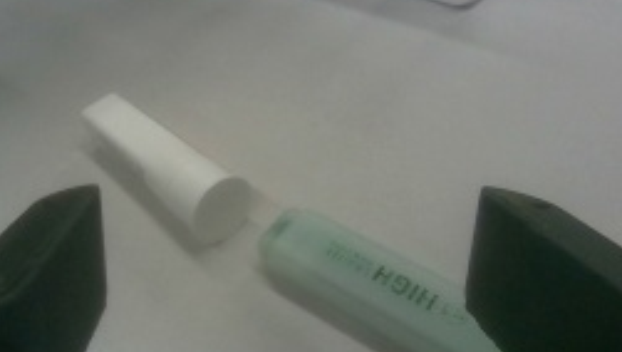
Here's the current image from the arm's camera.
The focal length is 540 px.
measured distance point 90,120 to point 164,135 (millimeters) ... 41
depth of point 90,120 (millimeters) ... 224
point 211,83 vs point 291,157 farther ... point 211,83
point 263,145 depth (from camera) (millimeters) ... 231
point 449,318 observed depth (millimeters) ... 155
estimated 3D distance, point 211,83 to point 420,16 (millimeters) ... 113
